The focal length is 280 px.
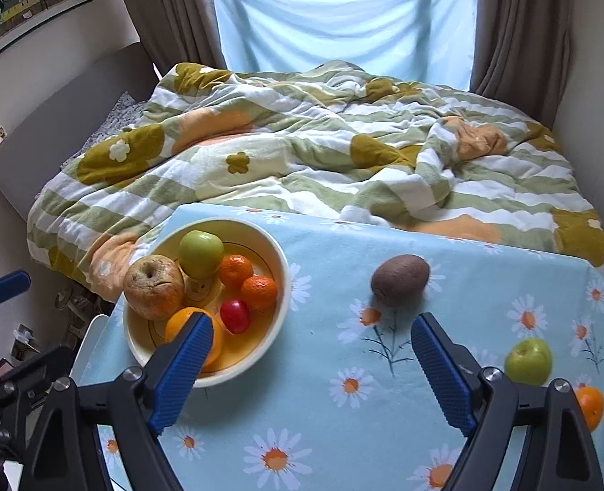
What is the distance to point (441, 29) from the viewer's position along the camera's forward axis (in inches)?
35.51

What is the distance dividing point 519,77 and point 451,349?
1.44 metres

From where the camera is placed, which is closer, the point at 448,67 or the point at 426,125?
the point at 426,125

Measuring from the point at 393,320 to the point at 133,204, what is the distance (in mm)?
748

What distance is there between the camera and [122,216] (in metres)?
0.68

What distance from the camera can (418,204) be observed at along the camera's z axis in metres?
0.54

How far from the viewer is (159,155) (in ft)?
2.53

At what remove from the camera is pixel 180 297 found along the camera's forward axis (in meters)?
0.27

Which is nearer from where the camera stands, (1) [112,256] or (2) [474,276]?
(2) [474,276]

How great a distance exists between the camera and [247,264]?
28.9 centimetres

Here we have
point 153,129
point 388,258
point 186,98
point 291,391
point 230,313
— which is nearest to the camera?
point 291,391

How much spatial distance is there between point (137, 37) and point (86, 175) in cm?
102.5

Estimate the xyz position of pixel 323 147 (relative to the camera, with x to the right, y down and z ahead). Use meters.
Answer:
(0.055, -0.257, 0.692)

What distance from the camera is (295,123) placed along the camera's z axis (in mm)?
809

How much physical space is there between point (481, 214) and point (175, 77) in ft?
3.77

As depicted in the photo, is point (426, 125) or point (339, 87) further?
point (339, 87)

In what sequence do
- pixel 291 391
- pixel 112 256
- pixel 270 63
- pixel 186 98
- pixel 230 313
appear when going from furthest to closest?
pixel 270 63, pixel 186 98, pixel 112 256, pixel 230 313, pixel 291 391

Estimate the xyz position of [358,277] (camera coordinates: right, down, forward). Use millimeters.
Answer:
(62, 35, 301)

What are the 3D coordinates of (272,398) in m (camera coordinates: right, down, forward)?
(-0.029, 0.146, 0.236)

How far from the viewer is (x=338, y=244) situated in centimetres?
33.1

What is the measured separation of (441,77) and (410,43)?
0.24m

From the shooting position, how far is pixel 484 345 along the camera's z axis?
0.23 meters

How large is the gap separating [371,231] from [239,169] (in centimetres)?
48.5
